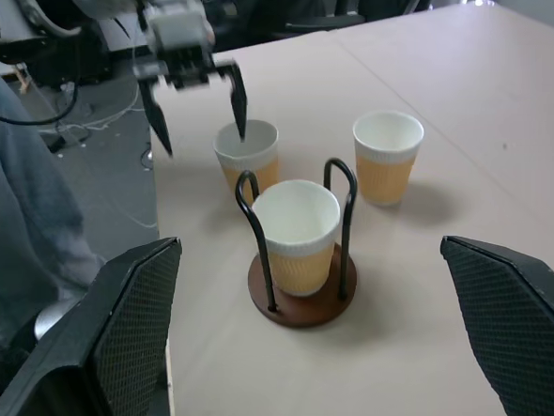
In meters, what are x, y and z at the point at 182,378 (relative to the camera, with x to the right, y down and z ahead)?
(-0.077, 0.140, 0.301)

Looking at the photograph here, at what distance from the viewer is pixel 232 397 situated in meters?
0.287

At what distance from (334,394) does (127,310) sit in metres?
0.260

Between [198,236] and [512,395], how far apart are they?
0.366 m

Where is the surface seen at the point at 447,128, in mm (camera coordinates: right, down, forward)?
(236, -111, 515)

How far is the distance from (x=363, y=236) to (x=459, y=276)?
0.299 meters

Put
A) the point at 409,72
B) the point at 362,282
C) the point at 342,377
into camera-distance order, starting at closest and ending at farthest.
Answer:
the point at 342,377 → the point at 362,282 → the point at 409,72

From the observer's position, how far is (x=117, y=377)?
2.44 inches

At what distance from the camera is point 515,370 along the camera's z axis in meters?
0.073

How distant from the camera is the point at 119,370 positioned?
63 millimetres

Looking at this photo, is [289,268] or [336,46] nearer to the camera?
[289,268]

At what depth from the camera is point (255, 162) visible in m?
0.385

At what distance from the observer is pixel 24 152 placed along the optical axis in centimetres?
84.6

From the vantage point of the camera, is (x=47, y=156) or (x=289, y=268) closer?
(x=289, y=268)

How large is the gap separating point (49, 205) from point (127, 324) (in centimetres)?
103.9

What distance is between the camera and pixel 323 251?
0.951 feet

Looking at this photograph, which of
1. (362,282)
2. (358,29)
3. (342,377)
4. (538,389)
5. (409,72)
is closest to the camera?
(538,389)

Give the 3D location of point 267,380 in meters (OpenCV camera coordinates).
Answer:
(-0.008, 0.139, 0.295)

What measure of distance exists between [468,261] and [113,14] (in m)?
0.432

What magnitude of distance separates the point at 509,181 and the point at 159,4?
0.424m

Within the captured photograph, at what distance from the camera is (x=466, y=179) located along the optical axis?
438mm

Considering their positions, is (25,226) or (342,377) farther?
(25,226)

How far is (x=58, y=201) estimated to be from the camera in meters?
0.968
